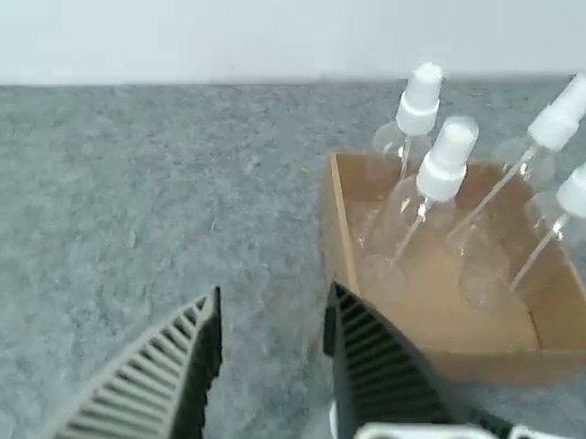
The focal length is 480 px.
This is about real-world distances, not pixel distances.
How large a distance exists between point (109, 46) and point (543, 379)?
48.4 cm

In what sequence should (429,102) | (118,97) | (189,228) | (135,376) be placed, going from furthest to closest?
(118,97) → (189,228) → (429,102) → (135,376)

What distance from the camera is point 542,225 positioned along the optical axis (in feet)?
1.17

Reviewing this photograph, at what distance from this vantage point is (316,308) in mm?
354

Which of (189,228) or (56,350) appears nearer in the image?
(56,350)

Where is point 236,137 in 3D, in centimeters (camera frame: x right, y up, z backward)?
(-5.7, 8.2, -48.4)

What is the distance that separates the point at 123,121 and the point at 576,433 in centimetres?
45.5

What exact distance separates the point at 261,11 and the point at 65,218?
0.28 m

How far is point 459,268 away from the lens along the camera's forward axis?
1.311 feet

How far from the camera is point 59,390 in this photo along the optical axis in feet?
0.96

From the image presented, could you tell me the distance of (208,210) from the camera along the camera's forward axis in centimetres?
41.0

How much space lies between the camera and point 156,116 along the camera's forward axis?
49.1 cm

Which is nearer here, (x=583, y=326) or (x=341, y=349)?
(x=341, y=349)

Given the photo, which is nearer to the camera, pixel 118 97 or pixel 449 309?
pixel 449 309

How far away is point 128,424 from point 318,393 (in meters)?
0.25

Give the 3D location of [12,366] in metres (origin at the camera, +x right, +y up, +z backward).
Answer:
(-0.177, -0.093, -0.298)

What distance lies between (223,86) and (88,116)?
14.7 centimetres

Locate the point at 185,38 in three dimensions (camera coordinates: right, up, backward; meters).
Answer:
(-0.112, 0.190, -0.505)

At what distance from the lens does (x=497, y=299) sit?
15.08 inches

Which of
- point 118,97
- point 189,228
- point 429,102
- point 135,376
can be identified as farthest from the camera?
point 118,97

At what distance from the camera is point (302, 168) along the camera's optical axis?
461 mm

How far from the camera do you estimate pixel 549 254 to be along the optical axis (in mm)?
358

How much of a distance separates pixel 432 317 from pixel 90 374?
243mm
